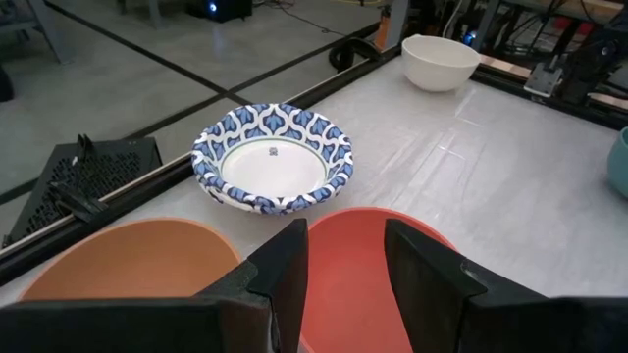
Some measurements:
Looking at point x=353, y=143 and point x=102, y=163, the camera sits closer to point x=353, y=143.
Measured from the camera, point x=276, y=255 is 7.8cm away.
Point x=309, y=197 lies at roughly 29.5cm from the camera.
